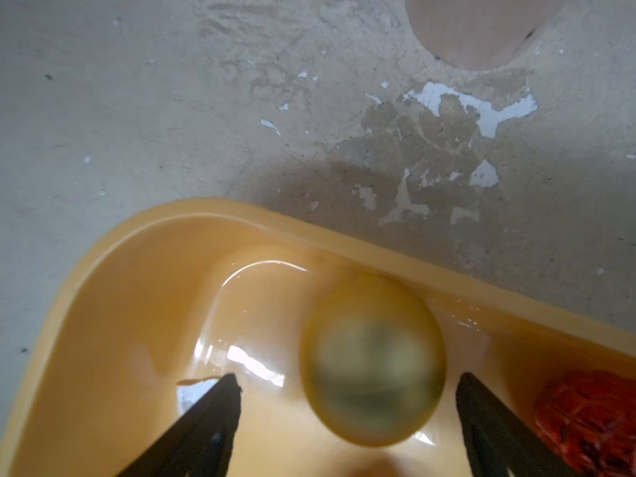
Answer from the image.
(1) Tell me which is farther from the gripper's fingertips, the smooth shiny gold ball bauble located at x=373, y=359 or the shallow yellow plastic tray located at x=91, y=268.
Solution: shallow yellow plastic tray
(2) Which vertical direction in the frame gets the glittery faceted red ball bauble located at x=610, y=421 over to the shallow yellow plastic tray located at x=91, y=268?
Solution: up
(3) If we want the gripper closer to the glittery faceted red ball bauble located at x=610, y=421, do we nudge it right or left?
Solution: right
